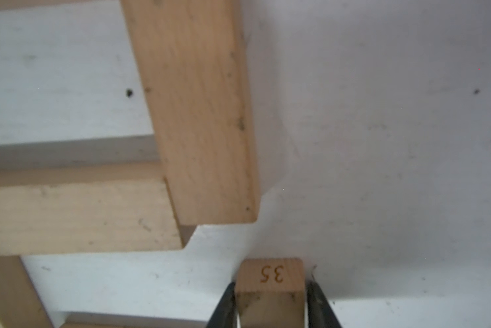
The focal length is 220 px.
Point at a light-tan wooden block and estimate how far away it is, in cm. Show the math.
Position in the image: (271, 279)
Endpoints: (239, 313), (304, 313)
Span in the image = 304 − 239 = 65 px
Actual span ≈ 2.3 cm
Depth = focal length × actual span / span in the image = 220 × 2.3 / 65 = 7.8 cm
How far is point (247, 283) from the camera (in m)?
0.08
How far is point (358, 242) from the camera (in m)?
0.08
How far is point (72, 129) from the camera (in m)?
0.07
